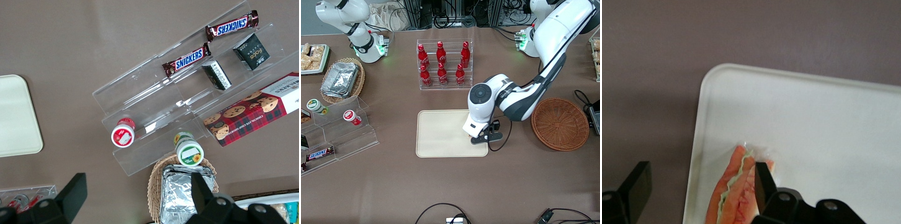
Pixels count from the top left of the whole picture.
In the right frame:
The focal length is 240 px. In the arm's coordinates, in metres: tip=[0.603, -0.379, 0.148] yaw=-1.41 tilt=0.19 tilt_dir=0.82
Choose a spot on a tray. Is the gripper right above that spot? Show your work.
Tray: at (844, 127)
Spot straight below the gripper: (724, 132)
Offset right in the image ≈ 0.145 m
Offset up in the image ≈ 0.007 m
Image right, in the arm's axes = (cos(yaw), sin(yaw)) = (cos(-1.41), sin(-1.41)) = (0.160, -0.987)
Image up, in the arm's axes = (-sin(yaw), cos(yaw)) = (0.987, 0.160)
Move = offset right * image right + offset up * image up = 0.145 * (0.160, -0.987) + 0.007 * (0.987, 0.160) = (0.030, -0.142) m
Goal = tip + move = (0.603, -0.379) + (0.030, -0.142) = (0.633, -0.521) m
Distance to move = sqrt(0.030^2 + (-0.142)^2) = 0.145 m
Lined up (within 0.02 m)? 0.145 >= 0.02, so no
